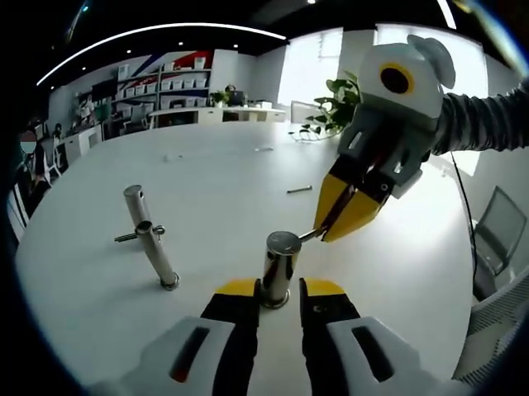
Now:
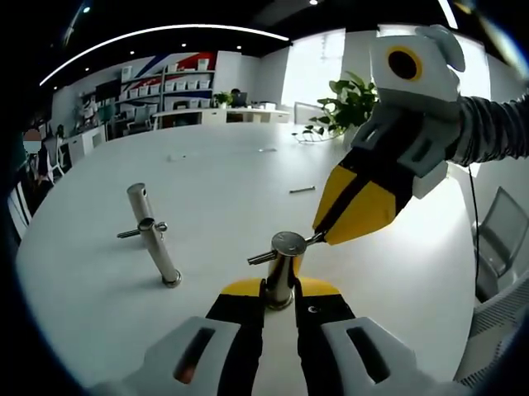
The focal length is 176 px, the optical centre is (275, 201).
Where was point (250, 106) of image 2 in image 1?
[246, 105]
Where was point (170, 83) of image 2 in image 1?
[167, 82]
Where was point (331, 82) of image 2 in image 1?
[328, 81]
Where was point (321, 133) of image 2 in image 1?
[318, 132]
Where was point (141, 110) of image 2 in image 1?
[138, 110]
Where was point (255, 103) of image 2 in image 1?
[252, 102]
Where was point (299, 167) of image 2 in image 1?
[296, 167]
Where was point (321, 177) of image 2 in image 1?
[317, 177]
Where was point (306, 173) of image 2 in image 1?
[303, 173]
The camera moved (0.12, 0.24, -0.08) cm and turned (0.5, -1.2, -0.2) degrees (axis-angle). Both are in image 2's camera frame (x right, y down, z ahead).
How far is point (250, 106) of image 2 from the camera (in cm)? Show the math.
Same point in image 1: (246, 105)
Lens distortion: too large to triangulate
Estimated depth ≈ 337.9 cm
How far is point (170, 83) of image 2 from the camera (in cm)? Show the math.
Same point in image 1: (167, 82)
Lens distortion: too large to triangulate
Estimated depth ≈ 329.6 cm
